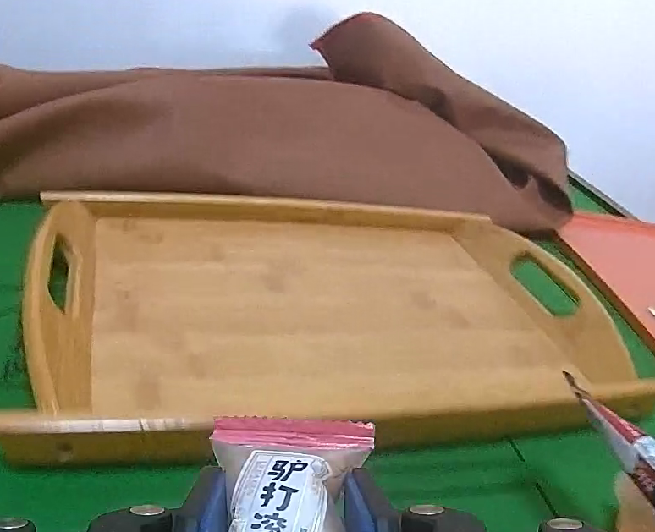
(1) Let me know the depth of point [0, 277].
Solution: 372 millimeters
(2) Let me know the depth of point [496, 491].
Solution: 287 millimeters
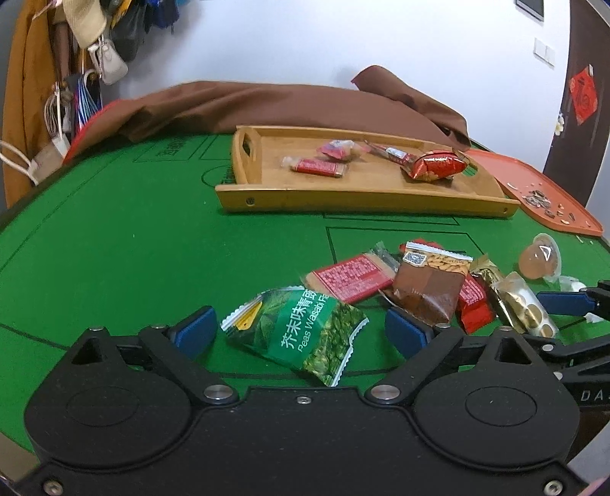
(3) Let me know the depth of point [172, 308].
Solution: 163 millimeters
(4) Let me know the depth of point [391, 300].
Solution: 175 millimeters
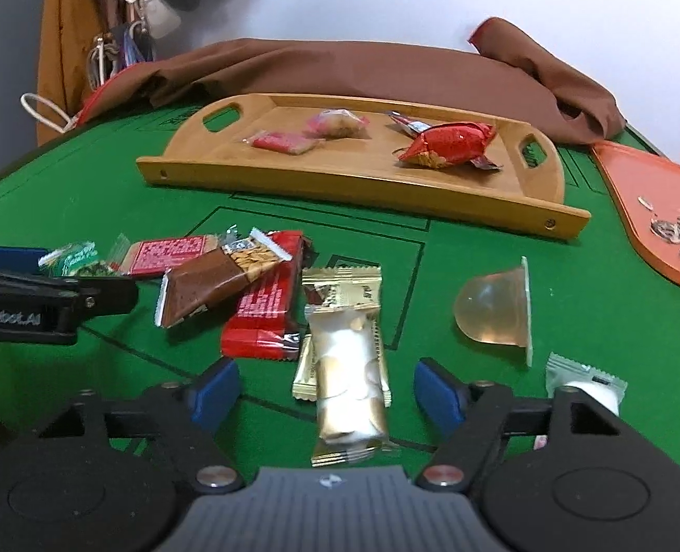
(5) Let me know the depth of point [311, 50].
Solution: 508 millimeters
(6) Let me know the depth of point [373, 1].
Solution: 841 millimeters
